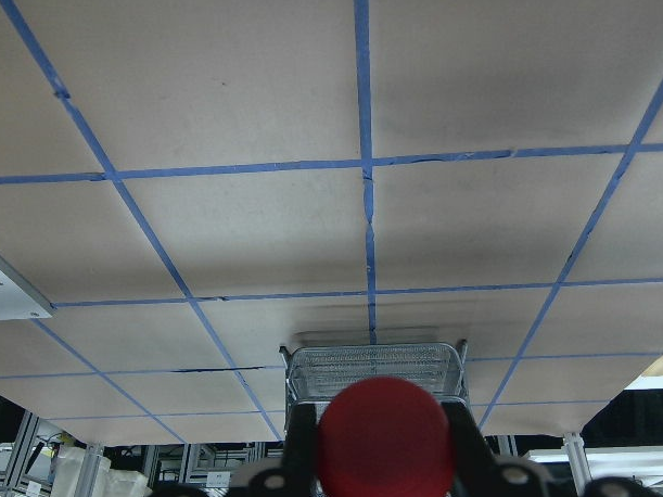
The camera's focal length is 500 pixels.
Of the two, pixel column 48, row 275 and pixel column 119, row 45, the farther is pixel column 48, row 275.
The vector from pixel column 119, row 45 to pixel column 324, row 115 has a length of 16.0 cm.
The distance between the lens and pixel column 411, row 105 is 40.6 cm.
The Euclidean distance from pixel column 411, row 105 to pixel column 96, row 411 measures 96.6 cm.
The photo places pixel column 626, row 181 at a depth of 47.6 cm.
